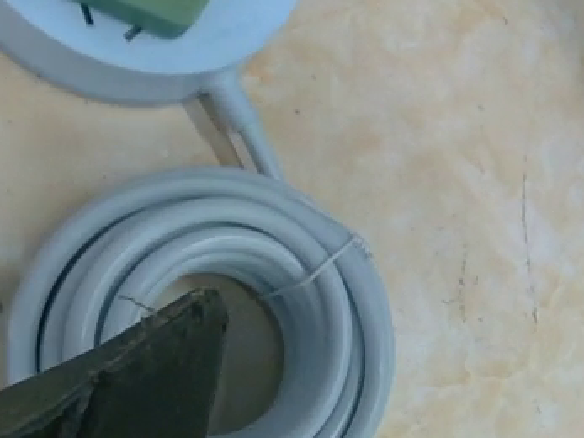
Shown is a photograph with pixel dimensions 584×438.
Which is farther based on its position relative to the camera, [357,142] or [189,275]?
[357,142]

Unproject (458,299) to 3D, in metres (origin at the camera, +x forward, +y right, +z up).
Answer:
(0.291, 0.069, -0.033)

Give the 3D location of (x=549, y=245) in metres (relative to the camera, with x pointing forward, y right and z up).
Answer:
(0.318, 0.118, -0.012)

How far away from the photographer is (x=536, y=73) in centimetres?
33.6

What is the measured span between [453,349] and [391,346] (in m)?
0.06

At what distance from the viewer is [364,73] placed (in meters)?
0.29

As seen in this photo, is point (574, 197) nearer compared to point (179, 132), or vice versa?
point (179, 132)

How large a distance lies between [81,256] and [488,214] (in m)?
0.17

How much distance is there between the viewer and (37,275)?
0.21 meters

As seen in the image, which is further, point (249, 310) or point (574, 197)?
point (574, 197)

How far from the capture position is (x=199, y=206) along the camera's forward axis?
0.22 meters

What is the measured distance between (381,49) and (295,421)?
15.7 cm

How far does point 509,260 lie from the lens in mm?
307

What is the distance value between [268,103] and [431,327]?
107 mm

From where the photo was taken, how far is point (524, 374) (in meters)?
0.30

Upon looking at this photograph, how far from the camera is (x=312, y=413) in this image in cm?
22.1

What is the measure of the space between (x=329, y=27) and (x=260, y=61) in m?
0.04

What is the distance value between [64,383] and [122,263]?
0.372 feet

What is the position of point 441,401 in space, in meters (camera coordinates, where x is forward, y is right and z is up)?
(0.279, 0.059, -0.071)

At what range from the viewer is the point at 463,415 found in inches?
11.09

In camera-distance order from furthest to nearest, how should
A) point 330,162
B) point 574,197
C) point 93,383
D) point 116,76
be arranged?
point 574,197 > point 330,162 > point 116,76 > point 93,383

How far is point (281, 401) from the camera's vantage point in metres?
0.23

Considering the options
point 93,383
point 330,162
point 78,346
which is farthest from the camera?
point 330,162
